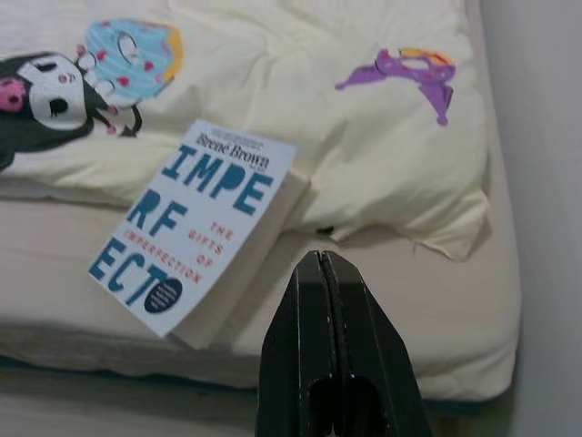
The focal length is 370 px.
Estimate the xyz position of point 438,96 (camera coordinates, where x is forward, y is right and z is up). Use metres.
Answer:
(0.376, 0.150, 0.118)

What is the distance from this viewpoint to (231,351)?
338mm

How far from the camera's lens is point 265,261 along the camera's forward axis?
0.36 metres

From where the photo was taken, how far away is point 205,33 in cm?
44.4

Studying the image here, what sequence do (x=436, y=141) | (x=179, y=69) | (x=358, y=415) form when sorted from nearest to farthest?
(x=358, y=415) → (x=436, y=141) → (x=179, y=69)

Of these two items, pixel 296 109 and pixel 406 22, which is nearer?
pixel 296 109

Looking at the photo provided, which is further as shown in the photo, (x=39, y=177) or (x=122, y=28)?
(x=122, y=28)

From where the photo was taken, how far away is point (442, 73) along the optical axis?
0.39 m

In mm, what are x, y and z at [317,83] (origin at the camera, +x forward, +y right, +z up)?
(402, 28, 140)

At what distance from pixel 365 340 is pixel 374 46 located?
0.42 metres

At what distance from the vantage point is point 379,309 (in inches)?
3.15

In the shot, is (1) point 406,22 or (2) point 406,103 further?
(1) point 406,22

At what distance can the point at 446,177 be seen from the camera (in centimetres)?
35.8

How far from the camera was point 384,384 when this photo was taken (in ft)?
0.21

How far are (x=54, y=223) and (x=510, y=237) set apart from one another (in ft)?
1.56

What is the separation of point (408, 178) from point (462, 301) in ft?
0.44

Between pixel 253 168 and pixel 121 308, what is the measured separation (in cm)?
18.0

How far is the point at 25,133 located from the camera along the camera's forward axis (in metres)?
0.39

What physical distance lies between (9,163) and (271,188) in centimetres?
26.9

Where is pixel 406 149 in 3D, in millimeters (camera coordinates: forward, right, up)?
(359, 111, 61)

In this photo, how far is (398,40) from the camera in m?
0.43

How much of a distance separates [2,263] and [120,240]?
123 millimetres

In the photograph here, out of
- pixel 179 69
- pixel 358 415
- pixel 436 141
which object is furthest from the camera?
pixel 179 69
